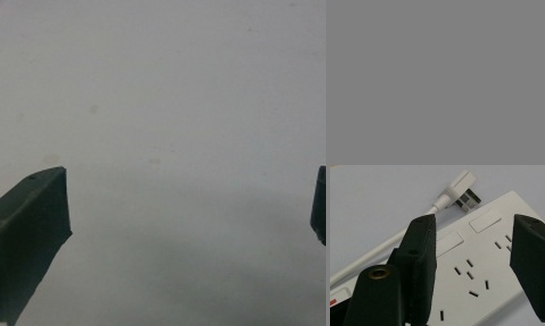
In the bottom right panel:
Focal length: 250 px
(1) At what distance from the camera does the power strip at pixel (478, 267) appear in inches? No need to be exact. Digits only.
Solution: 8
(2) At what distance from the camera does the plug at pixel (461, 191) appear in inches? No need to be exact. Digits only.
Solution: 9
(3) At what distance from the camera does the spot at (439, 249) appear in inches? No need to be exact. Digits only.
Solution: 9
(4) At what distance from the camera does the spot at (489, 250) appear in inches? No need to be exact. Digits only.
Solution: 8
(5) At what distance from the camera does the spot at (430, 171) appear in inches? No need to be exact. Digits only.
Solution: 12
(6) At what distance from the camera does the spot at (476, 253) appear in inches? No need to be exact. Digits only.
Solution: 8
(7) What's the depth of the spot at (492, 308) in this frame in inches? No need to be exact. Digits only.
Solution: 8
